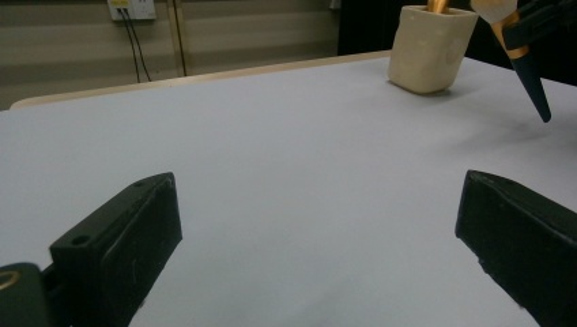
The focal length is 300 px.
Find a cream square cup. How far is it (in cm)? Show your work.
Location: (433, 34)
Opposite edges: (395, 40), (462, 57)
Apparent span = sqrt((462 - 395)^2 + (57 - 40)^2) = 69 px
Physical span: about 9.6 cm
Distance = focal length * physical span / apparent span = 300 * 9.6 / 69 = 41.7 cm
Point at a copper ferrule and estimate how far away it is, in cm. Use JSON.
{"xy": [517, 52], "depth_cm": 28.8}
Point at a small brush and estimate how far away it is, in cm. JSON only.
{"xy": [497, 18], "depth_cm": 27.9}
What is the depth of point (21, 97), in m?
1.170
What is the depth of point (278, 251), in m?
0.195
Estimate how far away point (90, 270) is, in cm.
5.7
